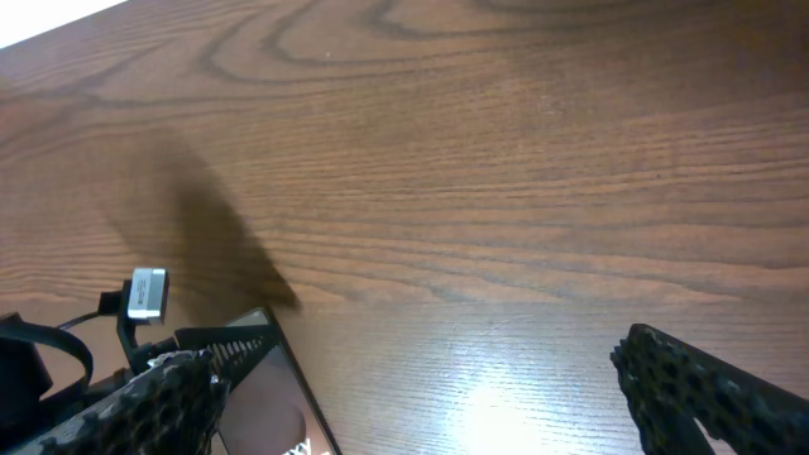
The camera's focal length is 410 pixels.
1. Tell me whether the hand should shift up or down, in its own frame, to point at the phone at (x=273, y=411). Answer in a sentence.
Move the gripper down.
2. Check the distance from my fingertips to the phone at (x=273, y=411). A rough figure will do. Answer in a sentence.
Distance is 34 cm.
